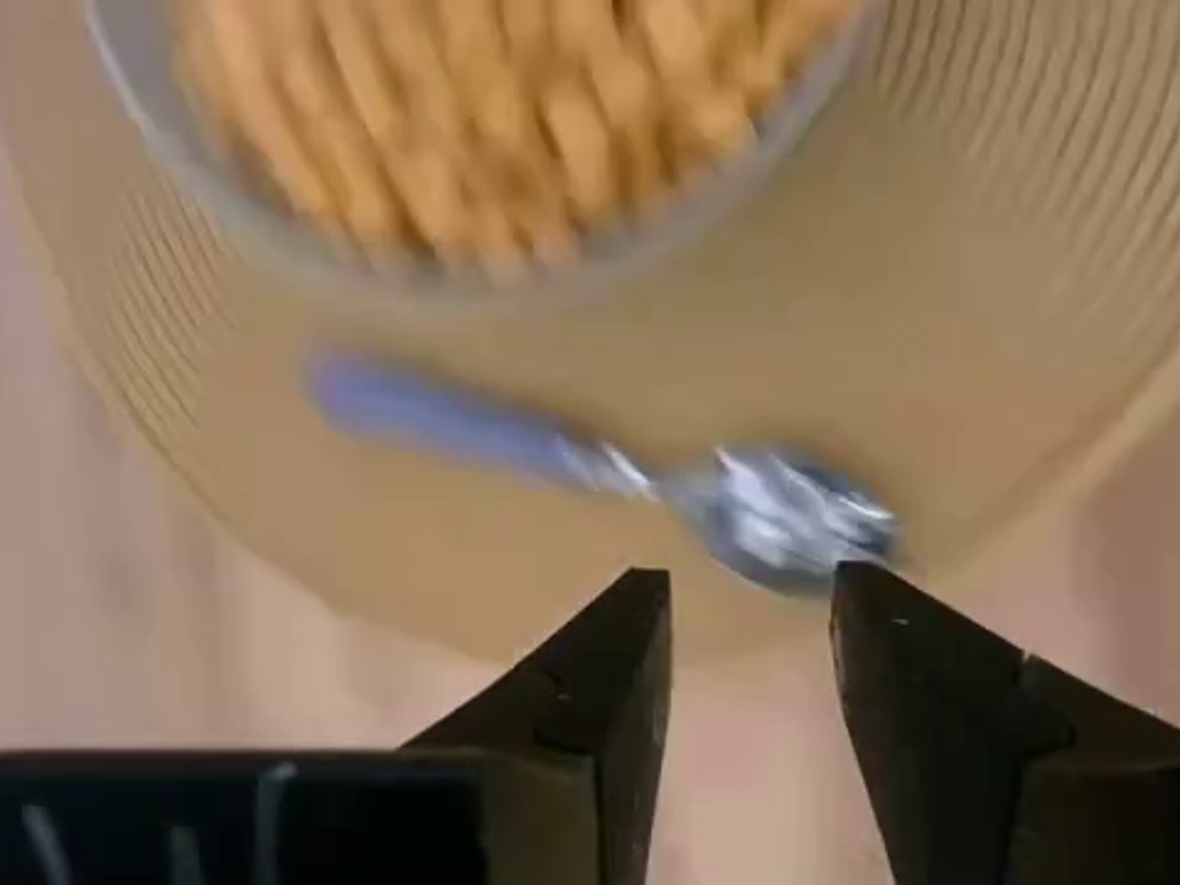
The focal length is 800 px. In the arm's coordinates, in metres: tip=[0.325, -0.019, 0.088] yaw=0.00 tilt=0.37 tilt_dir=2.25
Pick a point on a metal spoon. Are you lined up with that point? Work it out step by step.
Metal spoon: pixel (633, 473)
Going straight down, the gripper lands at: (810, 499)
Gap right in the image ≈ -0.047 m
Gap up in the image ≈ 0.004 m
Image right, in the arm's axes = (cos(yaw), sin(yaw)) = (cos(0.00), sin(0.00)) = (1.000, 0.000)
Image up, in the arm's axes = (-sin(yaw), cos(yaw)) = (0.000, 1.000)
Move = gap right × image right + gap up × image up = -0.047 × (1.000, 0.000) + 0.004 × (0.000, 1.000) = (-0.047, 0.004) m
Goal = tip + move = (0.325, -0.019) + (-0.047, 0.004) = (0.278, -0.015) m
Length of the move = √((-0.047)² + 0.004²) = 0.047 m
Lined up (within 0.02 m)? 0.047 ≥ 0.02, so no
